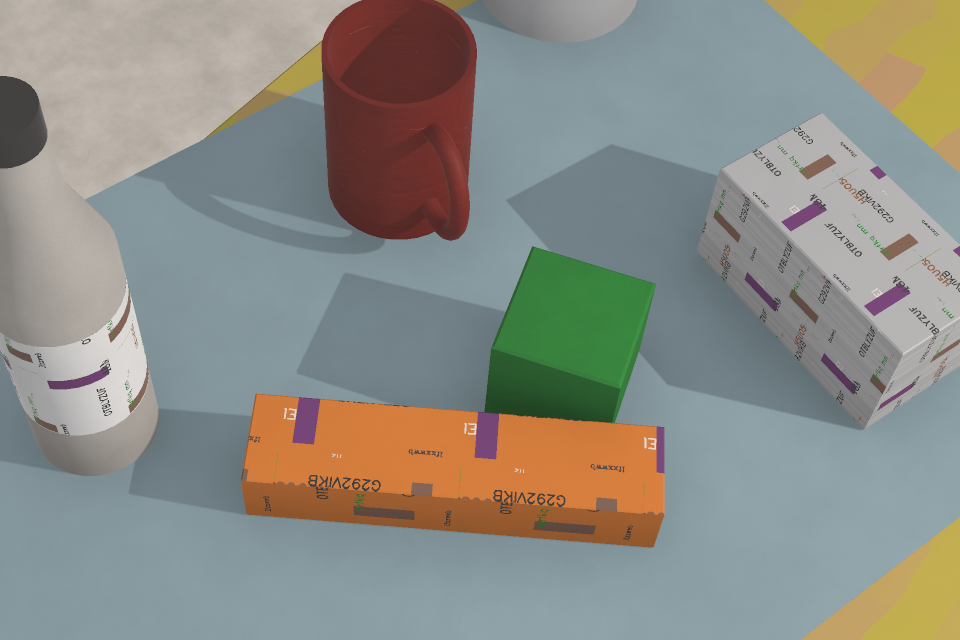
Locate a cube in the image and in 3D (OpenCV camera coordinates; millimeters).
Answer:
[567, 340], at (41, 10, 718)

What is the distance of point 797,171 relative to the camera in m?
0.769

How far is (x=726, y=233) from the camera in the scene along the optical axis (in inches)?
31.20

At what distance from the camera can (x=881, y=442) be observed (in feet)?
2.522

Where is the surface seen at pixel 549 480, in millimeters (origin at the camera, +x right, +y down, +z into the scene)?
(32, 74, 707)

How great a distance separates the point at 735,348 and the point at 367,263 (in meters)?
0.197

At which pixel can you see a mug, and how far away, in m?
(399,140), 0.754 m

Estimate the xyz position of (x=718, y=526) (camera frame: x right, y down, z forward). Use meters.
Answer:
(0.114, 0.099, 0.739)

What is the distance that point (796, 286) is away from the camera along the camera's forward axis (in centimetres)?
76.1

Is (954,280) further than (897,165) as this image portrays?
No

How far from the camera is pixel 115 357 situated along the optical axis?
67.1cm

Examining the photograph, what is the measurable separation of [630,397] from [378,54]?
0.221m

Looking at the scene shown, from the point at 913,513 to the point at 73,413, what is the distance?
39.9 centimetres

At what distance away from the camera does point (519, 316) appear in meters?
0.724

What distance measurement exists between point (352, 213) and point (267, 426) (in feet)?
0.491

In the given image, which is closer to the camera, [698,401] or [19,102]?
[19,102]

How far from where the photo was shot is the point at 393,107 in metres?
0.735

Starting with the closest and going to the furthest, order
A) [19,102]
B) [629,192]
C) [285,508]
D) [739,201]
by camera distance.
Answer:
[19,102], [285,508], [739,201], [629,192]

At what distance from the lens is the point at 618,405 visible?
2.438 feet
